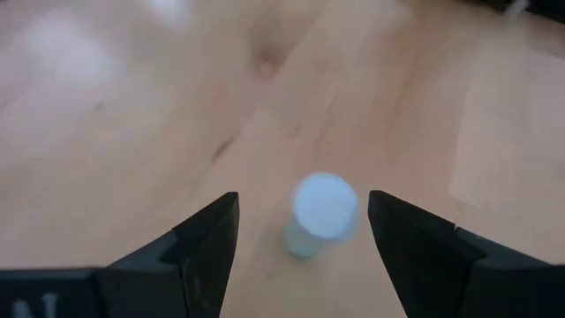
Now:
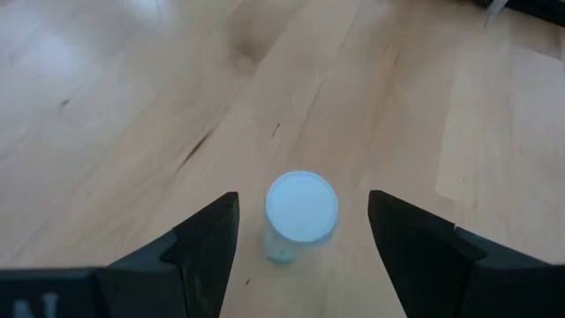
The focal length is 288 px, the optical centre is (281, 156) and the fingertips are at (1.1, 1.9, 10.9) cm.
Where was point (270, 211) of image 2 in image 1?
[297, 210]
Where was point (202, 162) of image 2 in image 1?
[227, 164]
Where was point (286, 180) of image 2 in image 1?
[310, 181]
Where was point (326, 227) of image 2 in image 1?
[345, 224]
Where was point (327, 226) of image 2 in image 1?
[346, 224]
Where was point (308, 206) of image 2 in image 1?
[330, 205]
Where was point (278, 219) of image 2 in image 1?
[303, 216]
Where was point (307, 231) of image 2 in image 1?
[328, 228]
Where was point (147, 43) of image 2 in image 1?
[171, 47]
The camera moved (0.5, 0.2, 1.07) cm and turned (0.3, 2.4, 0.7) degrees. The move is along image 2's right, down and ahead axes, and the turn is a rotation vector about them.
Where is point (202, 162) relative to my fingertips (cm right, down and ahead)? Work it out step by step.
In image 1: (227, 164)
Lens distortion: small
Without the rotation = (227, 164) rotated by (-0.3, -2.4, -0.7) degrees = (215, 166)
Parallax in x = 215 - 202 = 13 px
Pixels from centre = 215 - 281 = -66 px
Depth = (focal length · move right - pixels from centre · move ahead) / parallax = (288 · 0.5 - (-66) · 1.07) / 13 = (144 - (-70.62)) / 13 = 214.62 / 13 = 16.5 cm
Right of the camera = (x - centre x) · depth / focal length = (202 - 281) · 16.5 / 288 = -4.5 cm
Down from the camera = (y - centre y) · depth / focal length = (162 - 156) · 16.5 / 288 = 0.3 cm
From the fingertips = (right, down, depth) - fingertips = (-4.5, 0.3, 16.5) - (1.1, 1.9, 10.9) = (-5.6, -1.6, 5.6) cm
Between the fingers? no
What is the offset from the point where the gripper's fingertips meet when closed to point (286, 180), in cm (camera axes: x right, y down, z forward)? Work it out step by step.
In image 1: (310, 181)
Lens distortion: small
Without the rotation = (310, 181) rotated by (-0.3, -2.4, -0.7) degrees = (298, 182)
Parallax in x = 298 - 286 = 12 px
Pixels from centre = 298 - 281 = 17 px
Depth = (focal length · move right - pixels from centre · move ahead) / parallax = (288 · 0.5 - 17 · 1.07) / 12 = (144 - 18.19) / 12 = 125.81 / 12 = 10.5 cm
Right of the camera = (x - centre x) · depth / focal length = (286 - 281) · 10.5 / 288 = 0.2 cm
Down from the camera = (y - centre y) · depth / focal length = (180 - 156) · 10.5 / 288 = 0.9 cm
From the fingertips = (right, down, depth) - fingertips = (0.2, 0.9, 10.5) - (1.1, 1.9, 10.9) = (-0.9, -1.0, -0.4) cm
Between the fingers? maybe
